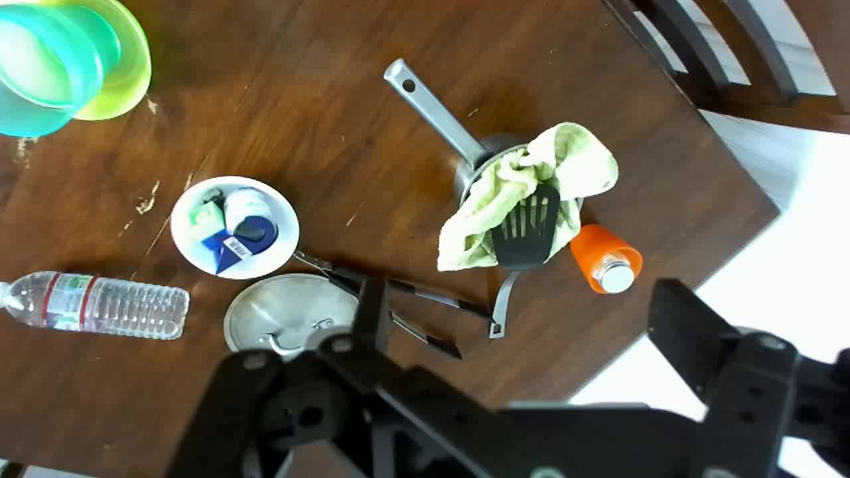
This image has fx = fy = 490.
3D distance between the barcode sticker at <238, 248> and the white bowl at <286, 222>: 6 cm
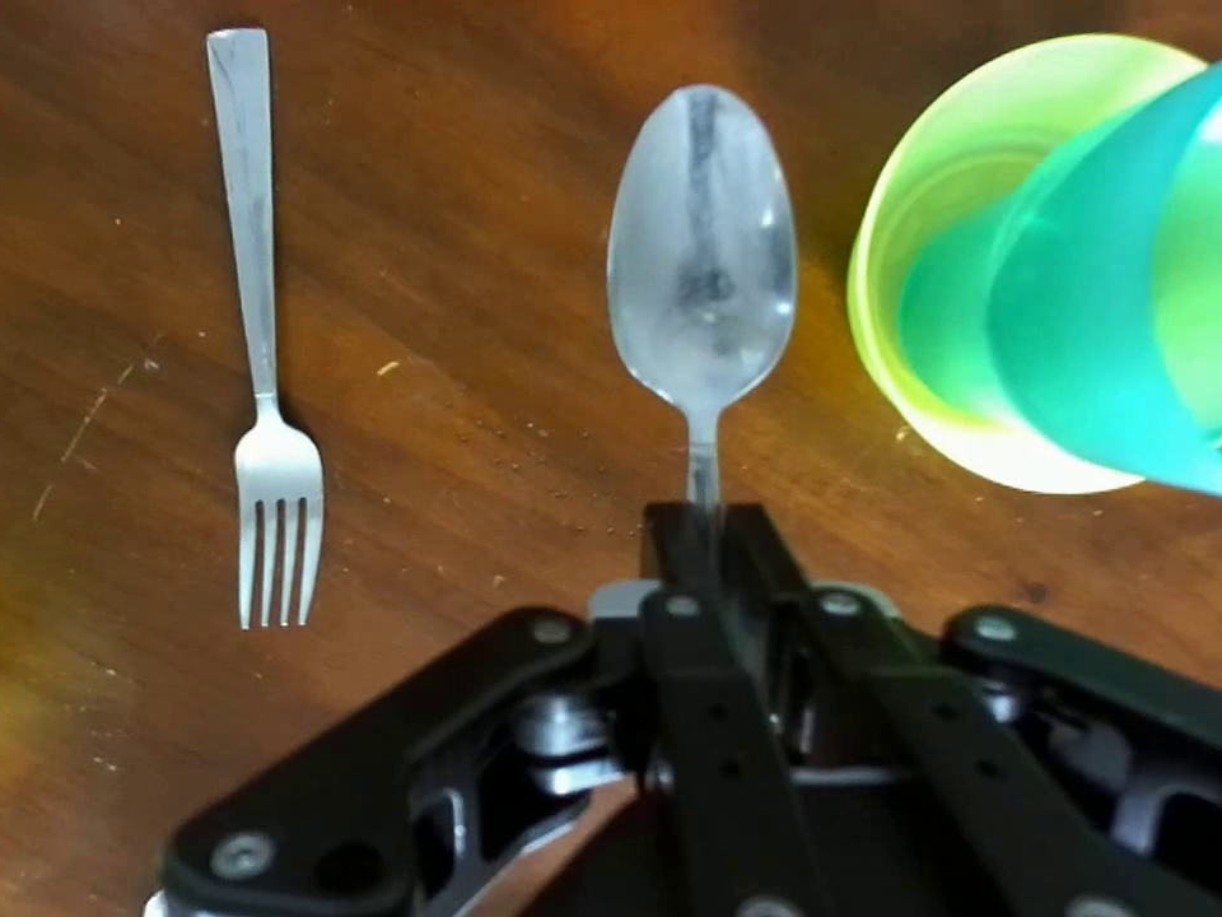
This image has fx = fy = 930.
3D distance between the silver fork at <261, 319> and the silver spoon at <702, 255>: 17 cm
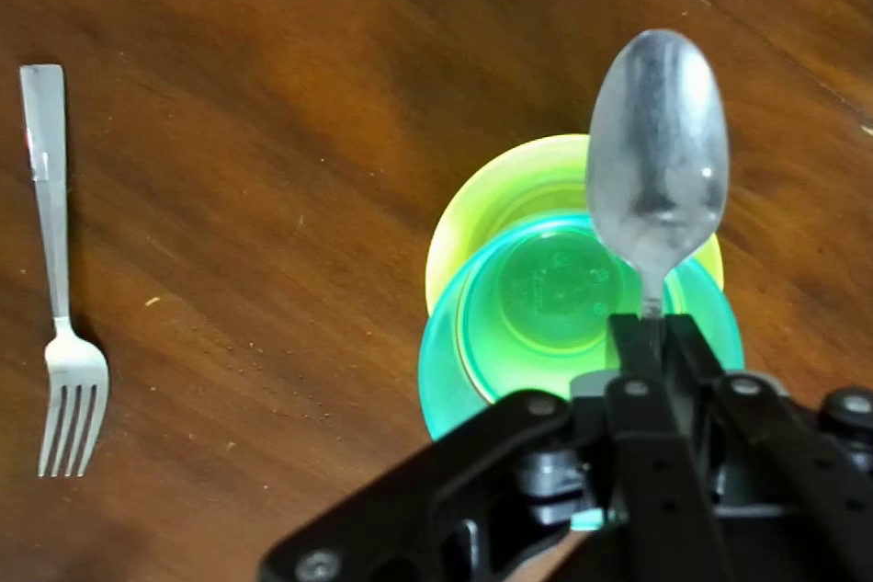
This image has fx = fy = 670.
3D distance between the spoon at <659, 147> and the fork at <54, 245>: 29 cm
